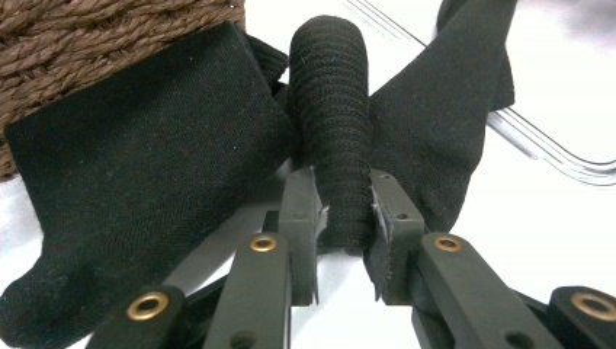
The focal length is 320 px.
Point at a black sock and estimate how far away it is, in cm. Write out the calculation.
Location: (144, 156)
Edges: (74, 95), (168, 272)
Size in pixels = √((168 − 74)² + (272 − 95)²) = 200 px
Real size ≈ 6.4 cm
Depth = focal length × real size / size in pixels = 320 × 6.4 / 200 = 10.2 cm
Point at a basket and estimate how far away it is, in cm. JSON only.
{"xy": [69, 39], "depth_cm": 9.8}
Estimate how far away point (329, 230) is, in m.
0.086
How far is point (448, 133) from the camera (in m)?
0.119
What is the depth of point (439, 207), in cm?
10.8
